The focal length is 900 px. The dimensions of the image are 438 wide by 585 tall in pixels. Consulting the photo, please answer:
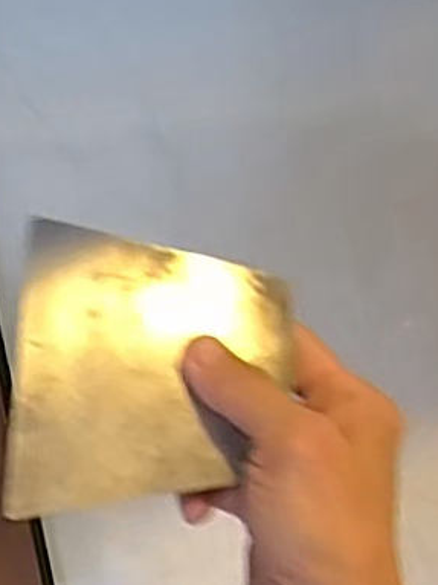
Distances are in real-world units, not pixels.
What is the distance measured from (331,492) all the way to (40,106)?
330mm

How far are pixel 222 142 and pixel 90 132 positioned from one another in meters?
0.082

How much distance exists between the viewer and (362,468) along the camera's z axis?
291mm

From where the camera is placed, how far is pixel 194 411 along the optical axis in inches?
12.68

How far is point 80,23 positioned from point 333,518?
357mm

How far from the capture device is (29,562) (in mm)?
516

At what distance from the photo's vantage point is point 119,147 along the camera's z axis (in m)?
0.547

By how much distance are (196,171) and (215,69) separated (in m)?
0.061

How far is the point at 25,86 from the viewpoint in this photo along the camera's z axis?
52.4 cm

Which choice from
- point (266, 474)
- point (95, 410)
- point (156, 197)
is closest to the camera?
point (266, 474)

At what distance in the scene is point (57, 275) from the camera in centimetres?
33.5

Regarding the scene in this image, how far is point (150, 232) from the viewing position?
21.75 inches

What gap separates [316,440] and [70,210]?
29.2 cm

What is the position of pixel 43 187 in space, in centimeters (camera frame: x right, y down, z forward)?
(-10.0, -5.9, 52.7)

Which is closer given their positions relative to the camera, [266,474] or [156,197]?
[266,474]

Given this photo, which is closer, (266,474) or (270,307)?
(266,474)

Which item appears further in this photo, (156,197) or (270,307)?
(156,197)

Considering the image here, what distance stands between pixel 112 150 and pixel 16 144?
0.057 meters

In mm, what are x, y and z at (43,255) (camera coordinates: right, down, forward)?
(-65, -13, 337)

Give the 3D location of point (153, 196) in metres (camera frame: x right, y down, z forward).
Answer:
(-0.039, -0.057, 0.553)

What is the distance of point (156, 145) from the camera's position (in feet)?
1.819

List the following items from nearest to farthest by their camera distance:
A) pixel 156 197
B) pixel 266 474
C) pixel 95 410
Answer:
pixel 266 474 < pixel 95 410 < pixel 156 197

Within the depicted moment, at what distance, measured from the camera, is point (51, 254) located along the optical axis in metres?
0.338
